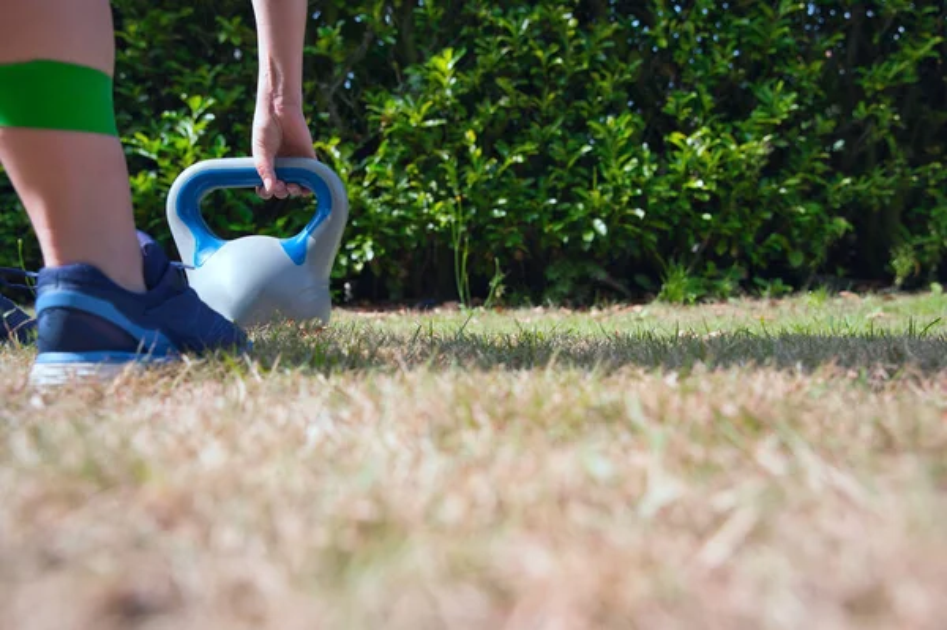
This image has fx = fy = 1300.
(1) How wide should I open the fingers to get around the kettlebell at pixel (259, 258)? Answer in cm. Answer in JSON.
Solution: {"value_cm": 21.1}
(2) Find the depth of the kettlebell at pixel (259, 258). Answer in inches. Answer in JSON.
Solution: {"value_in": 61.0}
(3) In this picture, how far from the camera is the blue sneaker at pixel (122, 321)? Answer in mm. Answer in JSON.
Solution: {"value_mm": 1105}
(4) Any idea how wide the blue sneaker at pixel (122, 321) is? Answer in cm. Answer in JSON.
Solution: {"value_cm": 11.4}
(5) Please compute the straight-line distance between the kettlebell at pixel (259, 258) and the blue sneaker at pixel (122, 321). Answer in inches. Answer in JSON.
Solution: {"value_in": 17.8}
